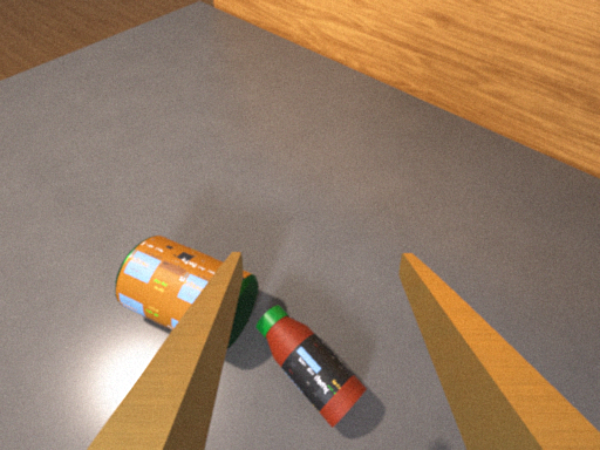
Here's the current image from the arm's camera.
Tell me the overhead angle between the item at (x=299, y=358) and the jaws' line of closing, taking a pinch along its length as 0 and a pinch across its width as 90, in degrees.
47 degrees
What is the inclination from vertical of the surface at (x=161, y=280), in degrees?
70 degrees
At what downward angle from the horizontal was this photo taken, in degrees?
54 degrees
